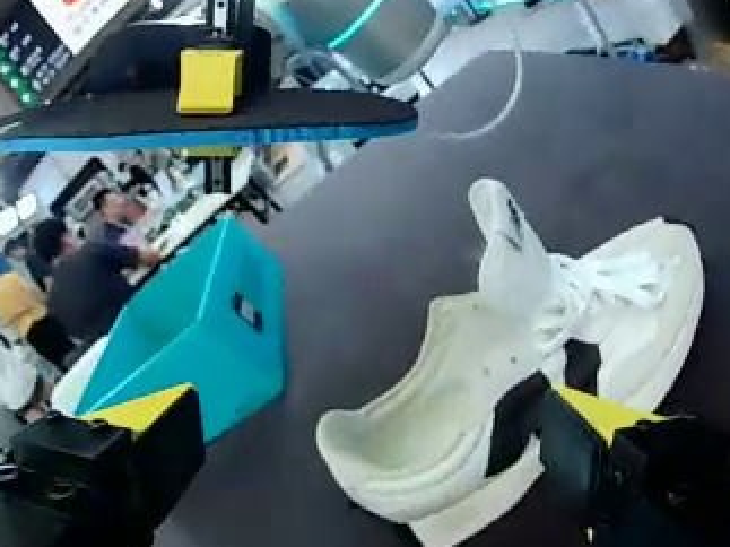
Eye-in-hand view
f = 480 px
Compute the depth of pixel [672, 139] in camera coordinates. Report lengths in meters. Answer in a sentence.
From where the picture was taken, pixel [672, 139] is about 0.407 meters away.
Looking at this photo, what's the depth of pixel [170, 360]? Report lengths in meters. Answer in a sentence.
From the lens, pixel [170, 360] is about 0.514 meters away.
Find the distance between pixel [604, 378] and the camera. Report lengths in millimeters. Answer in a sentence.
Pixel [604, 378] is at a depth of 257 millimeters.
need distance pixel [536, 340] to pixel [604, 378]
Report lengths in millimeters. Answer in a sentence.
Between pixel [536, 340] and pixel [604, 378], the distance is 54 millimeters.
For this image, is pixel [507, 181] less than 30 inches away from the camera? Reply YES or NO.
YES
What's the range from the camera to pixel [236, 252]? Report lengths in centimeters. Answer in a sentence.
From where the picture was taken, pixel [236, 252] is about 72.8 centimeters away.
